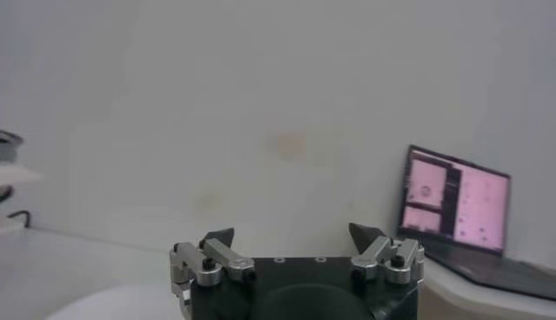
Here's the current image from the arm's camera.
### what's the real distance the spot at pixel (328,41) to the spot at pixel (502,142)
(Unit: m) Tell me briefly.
Just about 0.615 meters.

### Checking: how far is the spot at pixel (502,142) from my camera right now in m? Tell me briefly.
The depth is 0.856 meters.

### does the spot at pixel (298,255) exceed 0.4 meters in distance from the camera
Yes.

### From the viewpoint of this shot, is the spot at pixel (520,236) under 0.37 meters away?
No.

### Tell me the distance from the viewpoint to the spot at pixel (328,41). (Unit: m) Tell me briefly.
Depth: 0.725 meters.

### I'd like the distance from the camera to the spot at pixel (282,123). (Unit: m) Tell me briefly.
The spot at pixel (282,123) sits about 0.714 meters away.

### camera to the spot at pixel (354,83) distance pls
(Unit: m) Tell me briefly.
Somewhere near 0.747 meters.

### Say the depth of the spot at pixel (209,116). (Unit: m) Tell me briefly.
That's 0.677 meters.

